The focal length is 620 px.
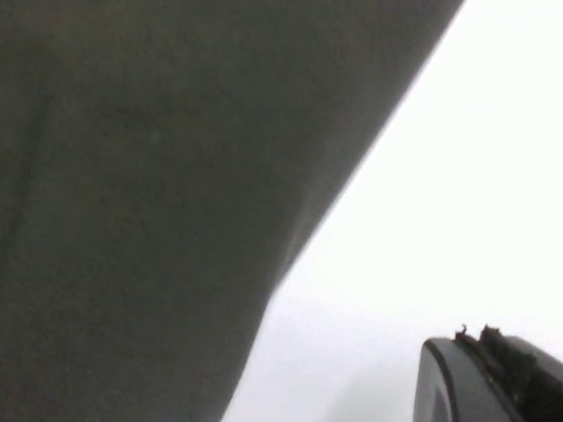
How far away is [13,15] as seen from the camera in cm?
18.0

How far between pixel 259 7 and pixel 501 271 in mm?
106

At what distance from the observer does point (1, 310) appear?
179mm

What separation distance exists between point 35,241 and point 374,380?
0.109 m

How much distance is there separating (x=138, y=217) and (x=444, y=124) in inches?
3.71

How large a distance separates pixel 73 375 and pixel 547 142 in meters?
0.156

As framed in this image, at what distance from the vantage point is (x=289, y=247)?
0.185 m

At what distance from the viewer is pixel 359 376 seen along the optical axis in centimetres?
18.6

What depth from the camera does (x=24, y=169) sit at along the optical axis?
0.180 metres

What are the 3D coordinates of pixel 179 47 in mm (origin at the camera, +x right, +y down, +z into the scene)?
(-30, -49, 185)

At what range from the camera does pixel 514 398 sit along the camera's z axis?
0.323ft

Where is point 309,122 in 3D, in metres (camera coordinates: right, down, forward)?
(0.008, -0.026, 0.185)

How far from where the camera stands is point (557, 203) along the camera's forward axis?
19.2 centimetres

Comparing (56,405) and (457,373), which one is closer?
(457,373)

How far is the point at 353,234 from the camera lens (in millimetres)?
187

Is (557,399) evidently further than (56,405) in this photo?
No

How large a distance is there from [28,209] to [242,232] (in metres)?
0.063

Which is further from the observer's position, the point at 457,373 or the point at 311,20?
the point at 311,20

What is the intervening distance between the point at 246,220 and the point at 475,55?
0.272 ft

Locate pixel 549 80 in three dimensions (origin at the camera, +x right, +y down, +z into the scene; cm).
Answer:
(7.8, -3.8, 19.2)
